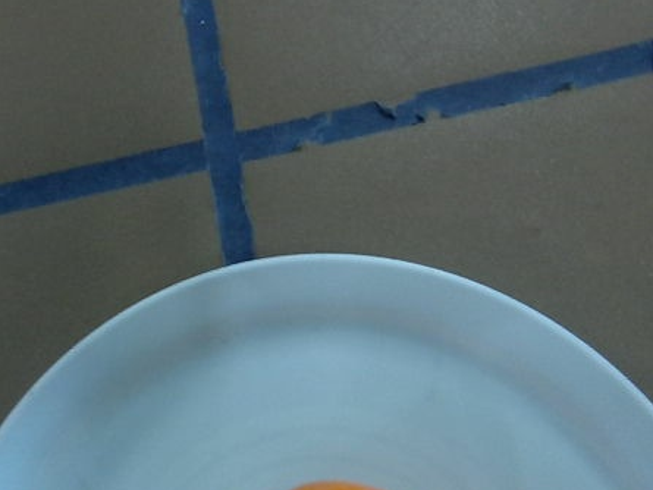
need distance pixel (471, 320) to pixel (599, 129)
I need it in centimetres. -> 6.9 cm
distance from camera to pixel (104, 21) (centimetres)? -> 21.6 cm
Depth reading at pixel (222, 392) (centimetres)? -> 17.6 cm
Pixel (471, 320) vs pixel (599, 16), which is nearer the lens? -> pixel (471, 320)
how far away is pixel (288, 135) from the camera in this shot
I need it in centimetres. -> 20.0 cm
